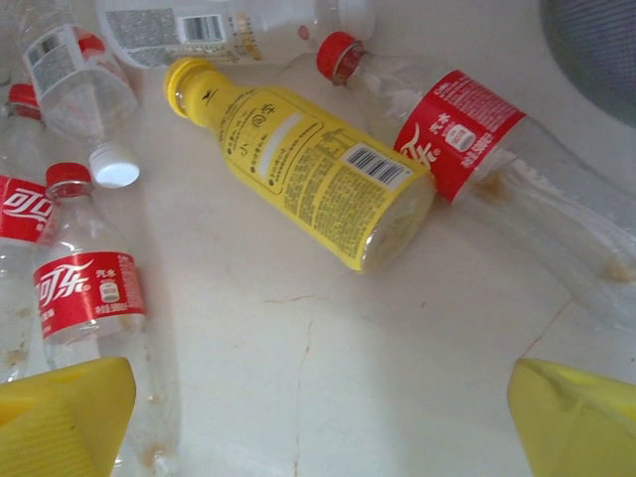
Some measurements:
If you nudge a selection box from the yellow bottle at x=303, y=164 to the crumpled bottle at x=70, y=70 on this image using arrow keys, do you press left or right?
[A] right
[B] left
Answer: B
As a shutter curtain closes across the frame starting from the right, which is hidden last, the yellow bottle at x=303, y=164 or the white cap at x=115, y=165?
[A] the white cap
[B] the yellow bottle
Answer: A
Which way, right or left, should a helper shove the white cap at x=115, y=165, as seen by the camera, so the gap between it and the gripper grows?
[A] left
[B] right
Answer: A
